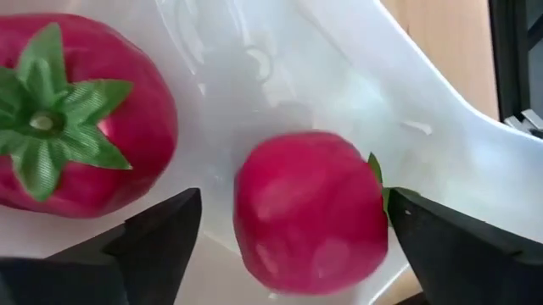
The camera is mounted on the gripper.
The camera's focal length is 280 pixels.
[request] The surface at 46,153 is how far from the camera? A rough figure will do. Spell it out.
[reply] seven centimetres
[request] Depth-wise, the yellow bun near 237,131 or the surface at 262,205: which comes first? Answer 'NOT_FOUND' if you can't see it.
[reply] NOT_FOUND
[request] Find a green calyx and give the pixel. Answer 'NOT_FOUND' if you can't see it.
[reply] 77,111
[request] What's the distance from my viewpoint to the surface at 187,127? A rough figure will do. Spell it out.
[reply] fourteen centimetres
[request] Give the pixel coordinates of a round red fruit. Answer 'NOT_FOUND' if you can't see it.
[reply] 310,213
